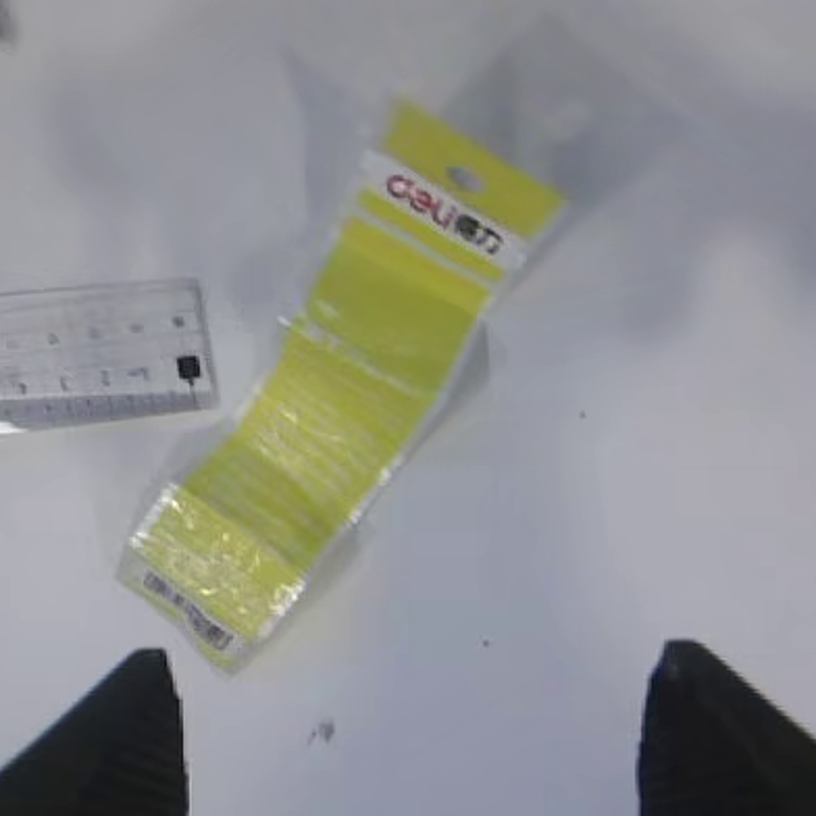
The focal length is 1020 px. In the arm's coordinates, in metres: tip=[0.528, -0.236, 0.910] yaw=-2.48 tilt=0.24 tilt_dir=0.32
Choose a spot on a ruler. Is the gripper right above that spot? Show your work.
Ruler: pixel (111, 352)
Going straight down, the gripper lands at: (514, 403)
Gap right in the image ≈ -0.095 m
Gap up in the image ≈ 0.007 m
Image right, in the arm's axes = (cos(yaw), sin(yaw)) = (cos(-2.48), sin(-2.48)) = (-0.789, -0.614)
Image up, in the arm's axes = (-sin(yaw), cos(yaw)) = (0.614, -0.789)
Move = gap right * image right + gap up * image up = -0.095 * (-0.789, -0.614) + 0.007 * (0.614, -0.789) = (0.079, 0.053) m
Goal = tip + move = (0.528, -0.236) + (0.079, 0.053) = (0.607, -0.183) m
Length of the move = sqrt(0.079^2 + 0.053^2) = 0.095 m
Lined up (within 0.02 m)? 0.095 >= 0.02, so no
